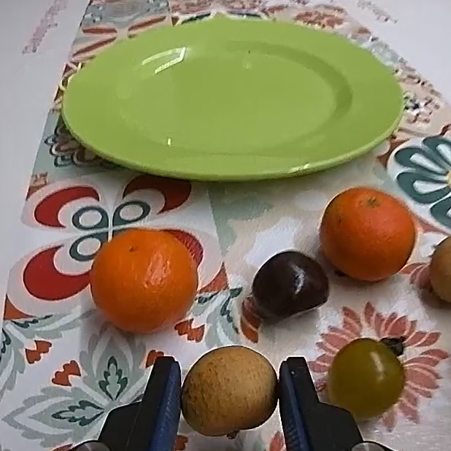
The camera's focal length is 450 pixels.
1. To separate the dark plum from the green tomato at (366, 377) by inserting the gripper between them, on which side of the dark plum does it enter in the image, left or right?
right
2. If I stand where the camera is, which way do I move my hand to go from the green tomato at (366, 377) to the dark plum, left or right?
left
3. Moving your eyes downward from the top of the picture, which do you hit first: the dark plum or the tan round fruit at (229, 390)?
the dark plum
